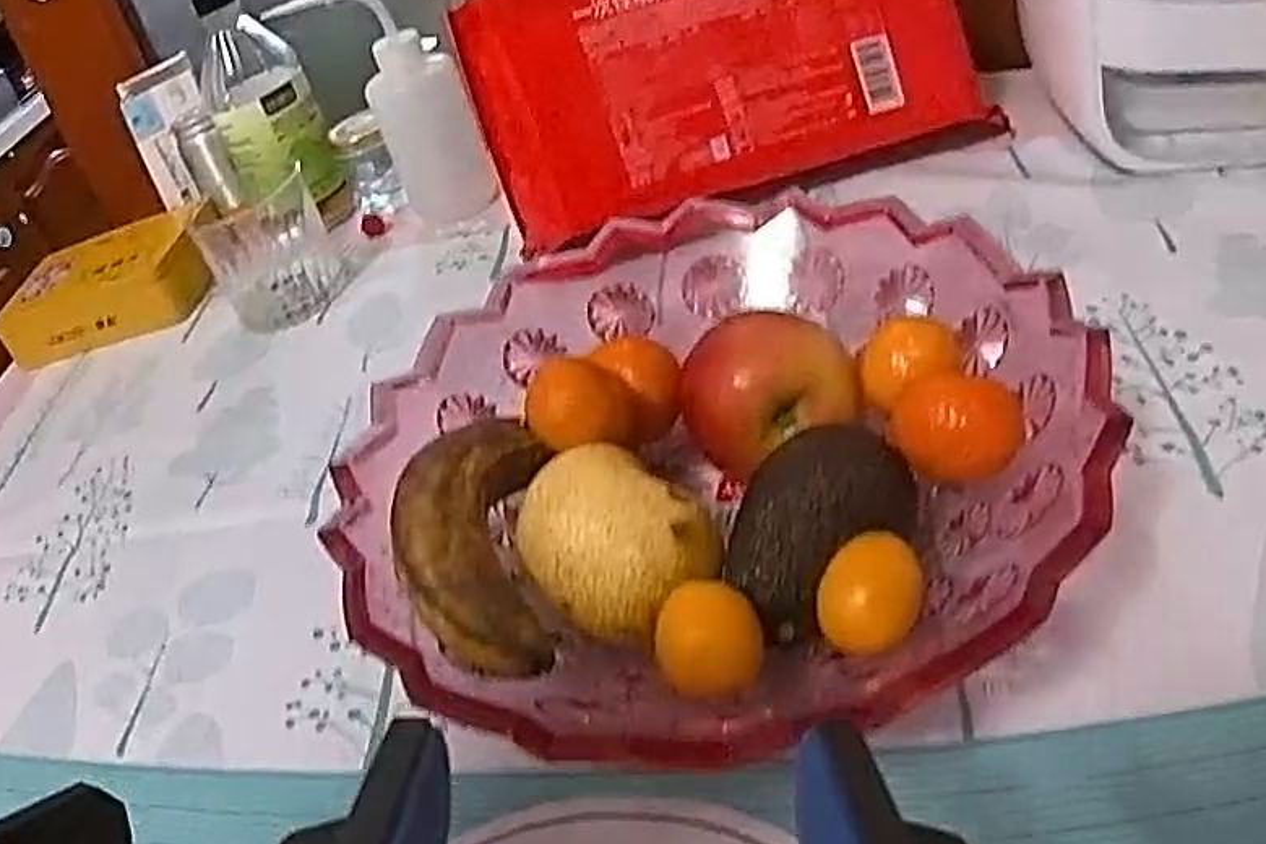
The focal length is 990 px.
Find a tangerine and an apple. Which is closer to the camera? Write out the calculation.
Tangerine: pixel (955, 426), depth ≈ 30.4 cm
Apple: pixel (765, 374), depth ≈ 35.2 cm
Compare the depths: 30.4 < 35.2
Closer to the camera: tangerine
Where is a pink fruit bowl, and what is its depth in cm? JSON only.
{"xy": [1000, 549], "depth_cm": 29.2}
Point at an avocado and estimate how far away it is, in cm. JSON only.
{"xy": [828, 484], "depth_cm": 30.8}
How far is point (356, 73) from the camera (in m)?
0.666
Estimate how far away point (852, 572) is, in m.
0.282
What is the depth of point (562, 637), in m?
0.324
